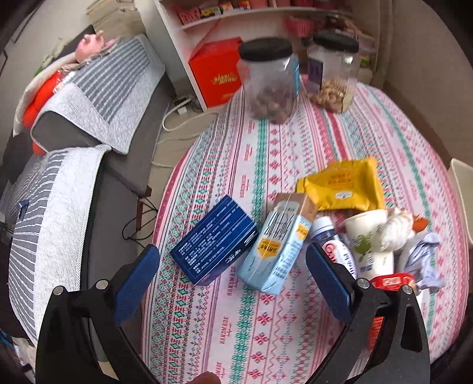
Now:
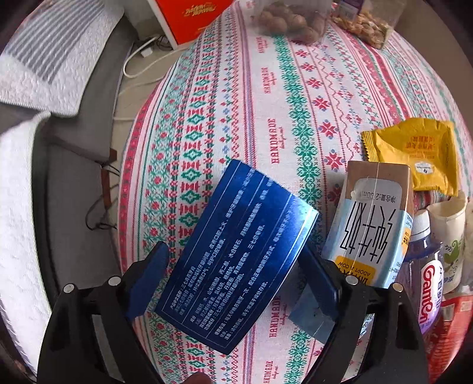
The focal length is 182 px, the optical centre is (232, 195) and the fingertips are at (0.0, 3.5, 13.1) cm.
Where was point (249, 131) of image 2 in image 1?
[231, 181]
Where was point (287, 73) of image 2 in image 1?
[260, 147]
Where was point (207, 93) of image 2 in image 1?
[215, 159]
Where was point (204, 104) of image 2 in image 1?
[212, 166]
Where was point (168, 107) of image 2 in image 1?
[193, 164]
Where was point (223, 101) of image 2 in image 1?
[222, 165]
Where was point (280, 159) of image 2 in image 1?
[244, 195]
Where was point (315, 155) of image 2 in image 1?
[263, 194]
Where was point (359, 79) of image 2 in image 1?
[308, 144]
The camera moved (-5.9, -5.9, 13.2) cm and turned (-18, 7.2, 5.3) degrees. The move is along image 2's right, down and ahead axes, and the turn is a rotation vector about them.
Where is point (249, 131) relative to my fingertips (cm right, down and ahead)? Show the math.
Same point in image 1: (231, 181)
Lens distortion: small
With the camera's turn undone = (231, 181) rotated by (18, -7.2, -5.3) degrees = (203, 121)
Disparity in x = 203 − 249 = -46 px
Pixels from centre = 203 − 232 = -29 px
Depth = (focal length × move right − pixels from centre × move ahead) / disparity = (182 × (-5.9) − (-29) × 13.2) / (-46) = (-1073.8 − (-382.8)) / (-46) = -691 / (-46) = 15.0 cm
Right of the camera ≈ 1.4 cm
Down from the camera ≈ -5.5 cm
From the fingertips = (right, down, depth) − fingertips = (1.4, -5.5, 15.0) − (0.0, 3.5, 13.1) = (1.4, -9.0, 1.9) cm
Between the fingers? no
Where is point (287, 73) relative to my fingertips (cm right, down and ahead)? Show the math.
Same point in image 1: (260, 147)
Lens distortion: too large to triangulate
Estimated depth ≈ 15.6 cm
Right of the camera ≈ 5.8 cm
Down from the camera ≈ -13.0 cm
From the fingertips = (right, down, depth) − fingertips = (5.8, -13.0, 15.6) − (0.0, 3.5, 13.1) = (5.8, -16.5, 2.5) cm
Between the fingers? no
